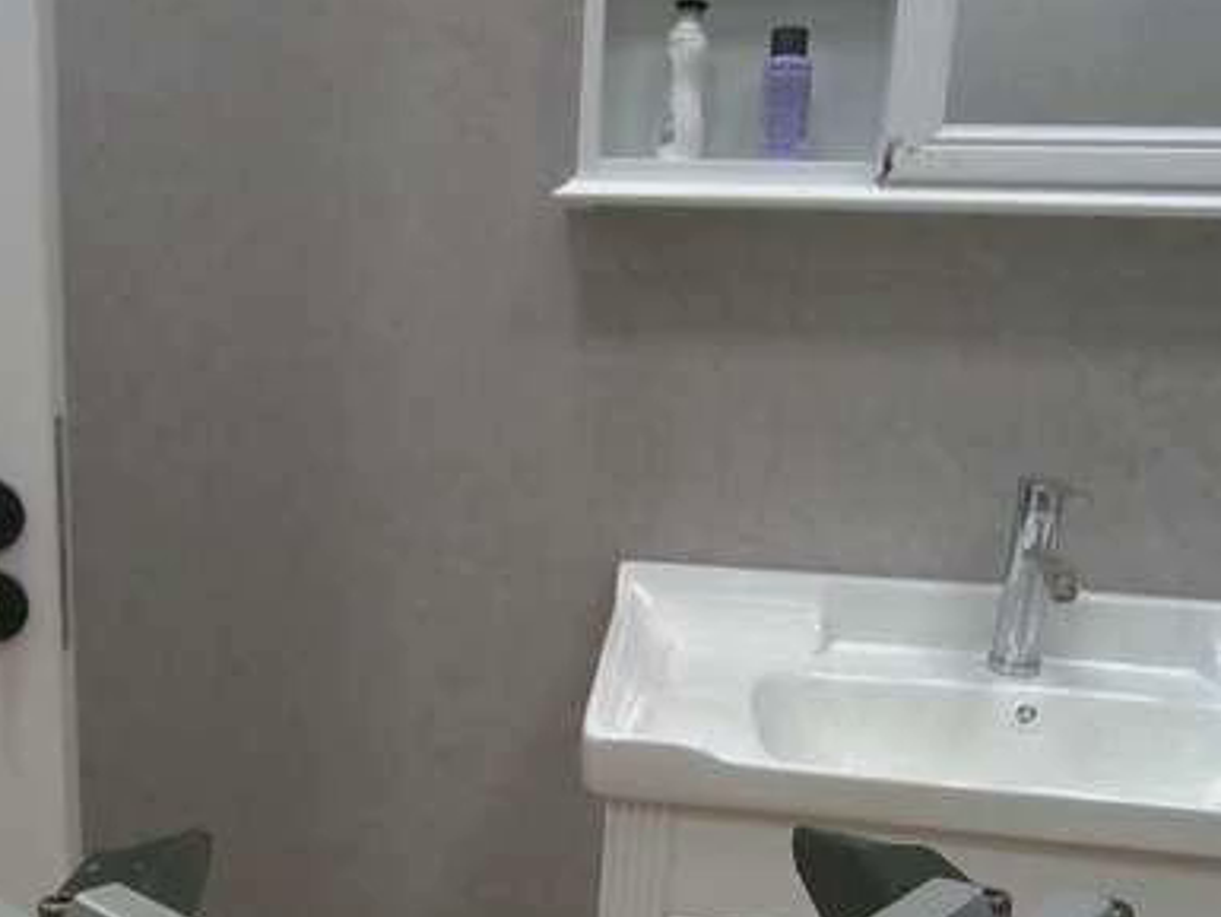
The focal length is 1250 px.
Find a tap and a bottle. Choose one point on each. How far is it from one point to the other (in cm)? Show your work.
Tap: pixel (1044, 579), depth ~ 118.8 cm
Bottle: pixel (791, 71), depth ~ 115.2 cm
Difference across the image ~ 53.5 cm
Depth difference = 118.8 - 115.2 = 3.6 cm
Distance = sqrt(difference across the image**2 + depth difference**2) = sqrt(53.5**2 + 3.6**2) = 53.6 cm
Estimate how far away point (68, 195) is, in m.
1.39
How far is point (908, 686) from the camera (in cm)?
121.0
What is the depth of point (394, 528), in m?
1.41
